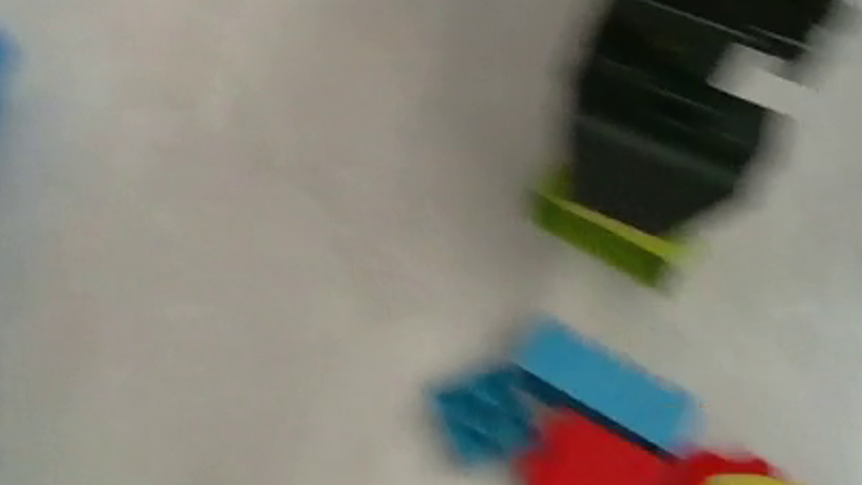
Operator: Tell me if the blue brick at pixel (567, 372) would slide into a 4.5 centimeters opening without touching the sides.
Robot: Yes.
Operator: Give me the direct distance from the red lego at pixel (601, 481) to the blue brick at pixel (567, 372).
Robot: 4.0 centimeters.
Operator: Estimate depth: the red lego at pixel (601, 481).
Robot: 28.7 centimeters.
